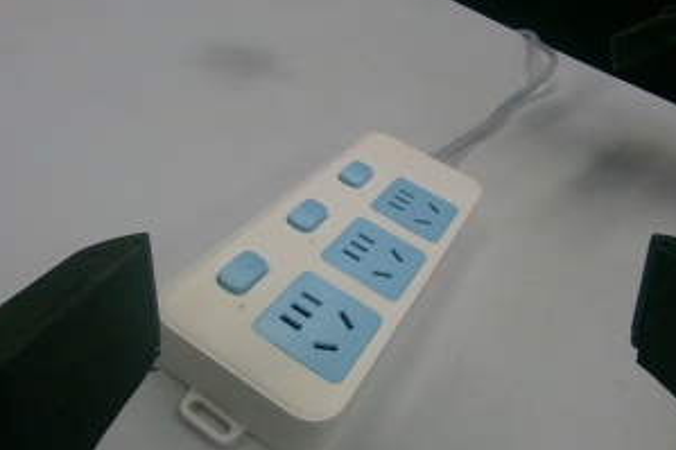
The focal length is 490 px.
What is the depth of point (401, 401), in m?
0.186
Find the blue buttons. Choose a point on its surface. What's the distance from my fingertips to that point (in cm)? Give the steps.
Where the fingertips would meet: at (392, 249), depth ≈ 11.4 cm
Blue buttons: at (243, 272), depth ≈ 17.4 cm
Forward = object depth - fingertip depth = 17.4 - 11.4 = 6.0 cm
Right of the fingertips ≈ -4.8 cm
Down from the fingertips ≈ 1.2 cm
Straight-line distance = √(forward² + right² + down²) = √(6.0² + (-4.8)² + 1.2²) = 7.8 cm
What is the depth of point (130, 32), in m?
0.355
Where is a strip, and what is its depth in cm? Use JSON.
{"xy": [324, 286], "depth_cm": 18.0}
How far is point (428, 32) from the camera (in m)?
0.510
